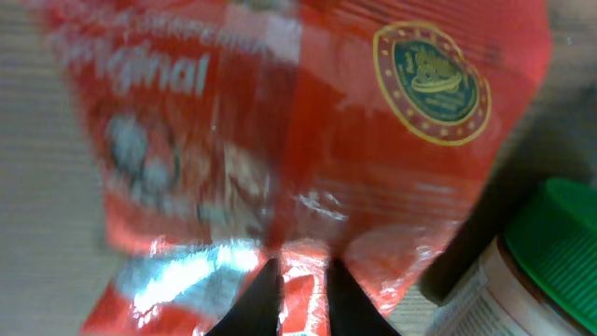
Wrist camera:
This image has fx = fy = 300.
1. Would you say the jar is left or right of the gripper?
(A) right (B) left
A
